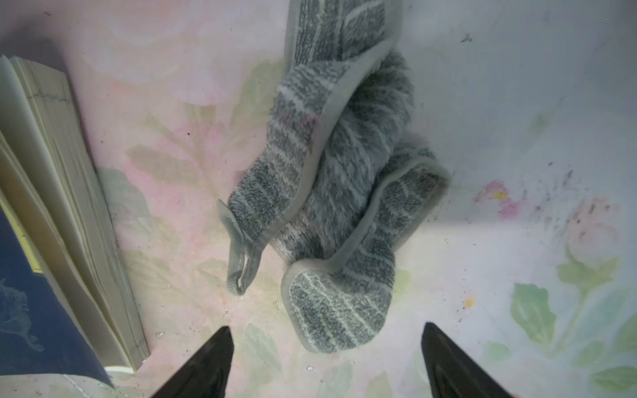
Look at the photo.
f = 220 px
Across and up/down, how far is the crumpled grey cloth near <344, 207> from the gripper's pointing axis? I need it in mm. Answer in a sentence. The in-plane displacement from the gripper axis to the crumpled grey cloth near <344, 207> amounts to 11 mm right and 41 mm up.
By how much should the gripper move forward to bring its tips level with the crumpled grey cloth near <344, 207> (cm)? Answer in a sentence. The fingertips would draw even with the crumpled grey cloth near <344, 207> after a forward move of 2.7 cm.
